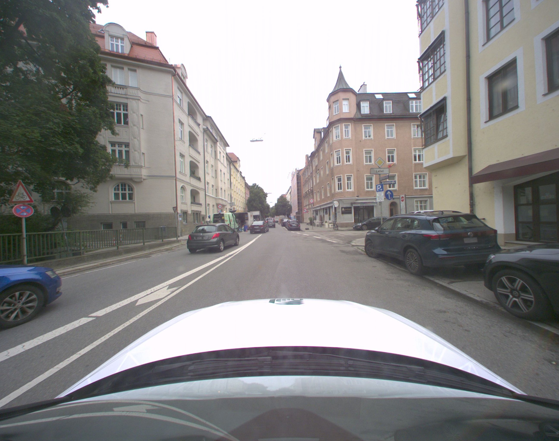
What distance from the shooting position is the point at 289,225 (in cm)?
2849

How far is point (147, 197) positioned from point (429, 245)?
24.8 meters

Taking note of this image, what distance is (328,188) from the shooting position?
33.2m

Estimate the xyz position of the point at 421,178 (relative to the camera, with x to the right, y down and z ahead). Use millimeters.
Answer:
(18642, -5486, 28346)

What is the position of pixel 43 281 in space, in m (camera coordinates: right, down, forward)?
(-4.19, 1.07, 3.65)

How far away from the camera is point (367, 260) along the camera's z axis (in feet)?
25.2

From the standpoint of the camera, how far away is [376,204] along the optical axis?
27192mm

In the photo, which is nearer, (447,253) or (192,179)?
(447,253)

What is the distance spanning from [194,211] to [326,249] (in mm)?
22592

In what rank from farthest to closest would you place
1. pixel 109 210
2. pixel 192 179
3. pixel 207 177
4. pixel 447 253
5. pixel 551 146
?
pixel 207 177 > pixel 192 179 > pixel 109 210 > pixel 551 146 > pixel 447 253

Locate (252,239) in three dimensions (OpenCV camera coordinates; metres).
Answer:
(-2.53, 1.64, 17.13)

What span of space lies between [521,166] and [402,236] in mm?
4880

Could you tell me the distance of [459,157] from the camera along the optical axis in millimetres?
9895

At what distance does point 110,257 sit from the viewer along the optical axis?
9.63 m

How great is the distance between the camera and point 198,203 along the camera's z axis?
30.6 m

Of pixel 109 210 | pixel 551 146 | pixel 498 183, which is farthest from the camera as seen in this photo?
pixel 109 210

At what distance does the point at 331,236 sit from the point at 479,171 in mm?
10441

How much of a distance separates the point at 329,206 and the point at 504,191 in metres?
25.7

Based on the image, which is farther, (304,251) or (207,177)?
(207,177)

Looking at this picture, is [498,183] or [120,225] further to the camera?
[120,225]

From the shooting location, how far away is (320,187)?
38.1 meters

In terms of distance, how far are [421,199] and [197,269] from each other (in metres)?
30.1

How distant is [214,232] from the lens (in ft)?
33.2
